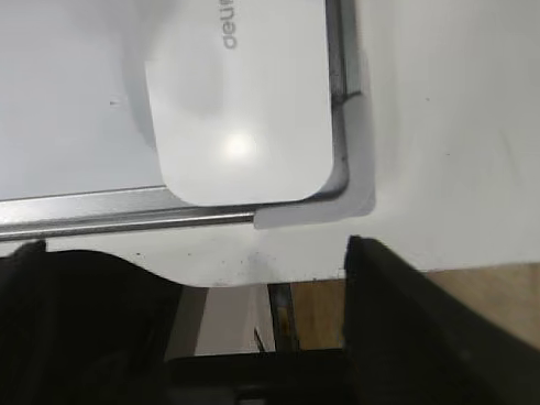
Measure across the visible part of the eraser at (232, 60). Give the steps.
True span ≈ 6.0 cm
Endpoints: (144, 64), (328, 57)
Span in pixels = √((328 - 144)² + (64 - 57)²) = 184 px
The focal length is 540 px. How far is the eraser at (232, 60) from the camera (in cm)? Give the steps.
Distance = focal length × true span / span in pixels = 540 × 6.0 / 184 = 17.6 cm
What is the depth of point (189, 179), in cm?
19.5
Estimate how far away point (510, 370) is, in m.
0.07
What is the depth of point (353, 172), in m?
0.21
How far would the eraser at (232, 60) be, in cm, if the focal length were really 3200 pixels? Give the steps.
Distance = focal length × true span / span in pixels = 3200 × 6.0 / 184 = 104.3 cm
